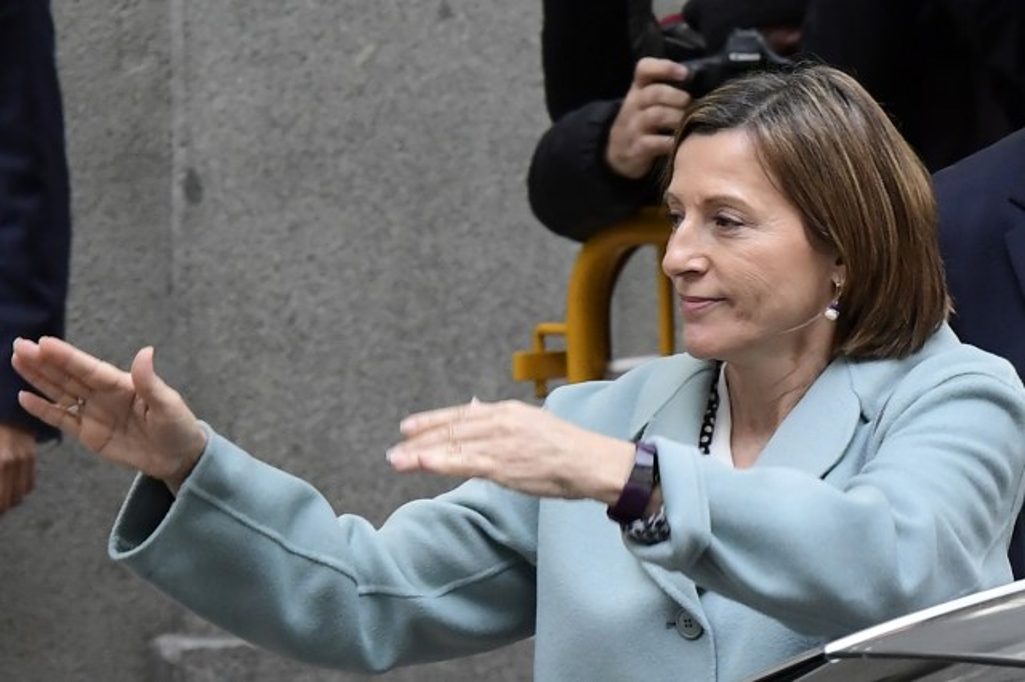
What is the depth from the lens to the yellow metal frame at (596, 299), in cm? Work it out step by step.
Edge pixels: (662, 208), (516, 380)
Real span parallel to the image plane ≈ 41.5 cm
Apparent span = sqrt((662 - 516)^2 + (380 - 208)^2) = 226 px
Focal length ≈ 4650 px
Depth = focal length * real span / apparent span = 4650 * 41.5 / 226 = 853.9 cm
